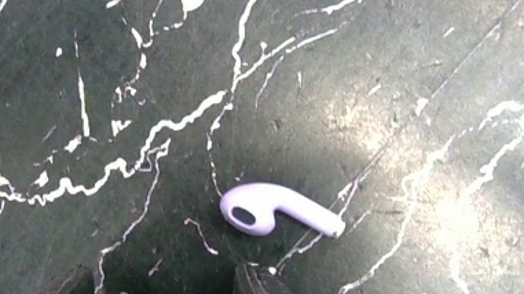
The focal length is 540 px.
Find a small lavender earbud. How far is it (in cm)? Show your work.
Position in the image: (250, 205)
Opposite edges: (220, 208), (330, 210)
Size in the image = √((330 − 220)² + (210 − 208)²) = 110 px
Real size ≈ 3.0 cm
Distance from the camera = focal length × real size / size in the image = 540 × 3.0 / 110 = 14.7 cm
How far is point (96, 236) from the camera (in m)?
0.16
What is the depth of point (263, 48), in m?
0.15
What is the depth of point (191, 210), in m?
0.16
